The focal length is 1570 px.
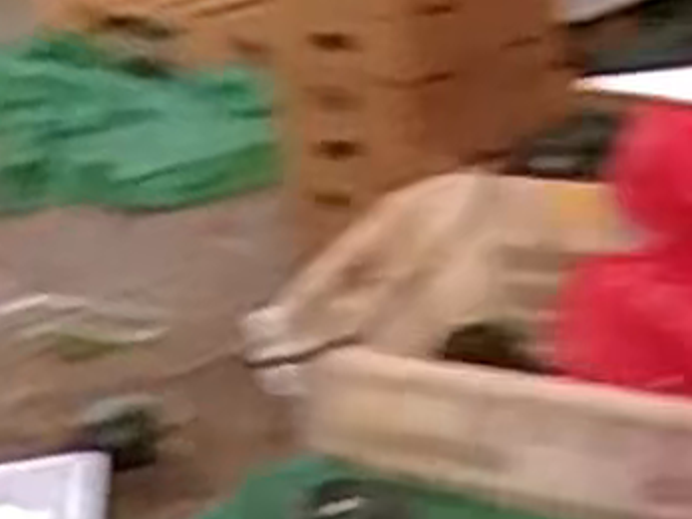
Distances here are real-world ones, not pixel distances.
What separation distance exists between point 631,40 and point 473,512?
1452 millimetres

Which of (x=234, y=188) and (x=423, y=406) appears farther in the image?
(x=234, y=188)

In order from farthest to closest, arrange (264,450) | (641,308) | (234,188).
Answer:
(234,188) > (264,450) > (641,308)

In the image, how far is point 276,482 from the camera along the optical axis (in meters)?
1.280

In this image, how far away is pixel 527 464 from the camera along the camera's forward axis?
125.0cm

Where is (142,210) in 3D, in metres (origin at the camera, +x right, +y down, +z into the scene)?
(-0.297, -0.072, 2.291)

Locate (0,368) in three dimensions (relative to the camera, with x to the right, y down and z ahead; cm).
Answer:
(-41.8, 13.1, 191.7)

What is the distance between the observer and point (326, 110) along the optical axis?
1.924m

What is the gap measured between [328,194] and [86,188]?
60.8 cm

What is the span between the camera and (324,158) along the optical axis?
1.931 meters

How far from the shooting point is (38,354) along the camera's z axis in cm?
191.6

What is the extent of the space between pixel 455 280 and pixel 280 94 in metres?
0.998

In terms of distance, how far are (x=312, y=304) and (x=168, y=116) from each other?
3.643 feet

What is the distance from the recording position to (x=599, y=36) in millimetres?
2505

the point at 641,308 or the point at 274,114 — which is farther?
the point at 274,114

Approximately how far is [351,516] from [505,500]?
14.4cm

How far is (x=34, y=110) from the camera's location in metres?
2.719

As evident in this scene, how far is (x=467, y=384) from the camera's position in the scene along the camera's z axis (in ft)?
4.028

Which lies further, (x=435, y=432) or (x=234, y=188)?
(x=234, y=188)

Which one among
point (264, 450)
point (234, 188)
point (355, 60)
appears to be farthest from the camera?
point (234, 188)

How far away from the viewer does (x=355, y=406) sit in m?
1.297

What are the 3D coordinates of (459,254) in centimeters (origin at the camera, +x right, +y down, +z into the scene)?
(11.3, -0.5, 155.5)

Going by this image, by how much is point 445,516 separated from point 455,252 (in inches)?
14.66
